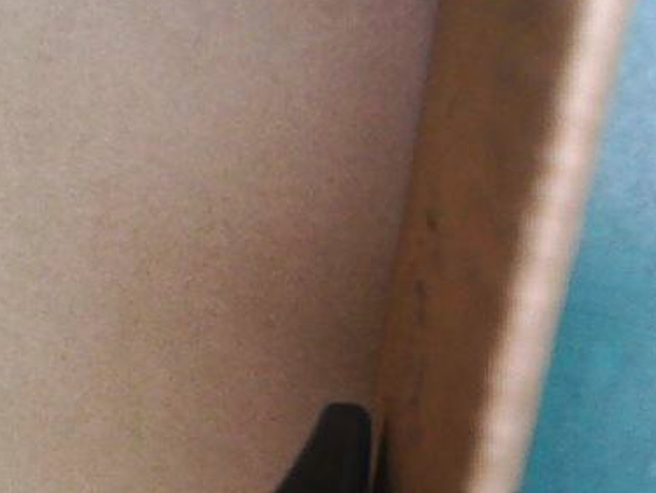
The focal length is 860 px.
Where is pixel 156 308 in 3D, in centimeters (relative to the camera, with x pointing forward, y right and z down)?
(15.1, -2.9, 1.1)

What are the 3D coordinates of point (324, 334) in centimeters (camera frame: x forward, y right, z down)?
(14.7, -0.1, 1.5)

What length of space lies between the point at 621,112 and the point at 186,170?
0.239ft

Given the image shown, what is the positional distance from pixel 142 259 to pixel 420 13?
0.203ft

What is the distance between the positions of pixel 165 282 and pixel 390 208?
4.1cm

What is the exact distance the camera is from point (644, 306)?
147mm

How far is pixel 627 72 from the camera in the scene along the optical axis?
5.49 inches

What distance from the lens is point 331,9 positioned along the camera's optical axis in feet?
0.442

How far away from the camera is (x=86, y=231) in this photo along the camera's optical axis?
0.149 metres

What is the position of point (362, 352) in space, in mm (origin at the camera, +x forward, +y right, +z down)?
(146, 6, 18)

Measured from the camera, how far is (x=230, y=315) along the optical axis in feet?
0.490

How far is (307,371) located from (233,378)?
0.043 feet

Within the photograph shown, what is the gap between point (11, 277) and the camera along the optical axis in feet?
0.504

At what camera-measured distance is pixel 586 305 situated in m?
0.149

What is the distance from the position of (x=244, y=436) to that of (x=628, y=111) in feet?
0.285

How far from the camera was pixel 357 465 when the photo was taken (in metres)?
0.100

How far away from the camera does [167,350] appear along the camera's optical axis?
153 mm

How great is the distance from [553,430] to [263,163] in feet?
0.232
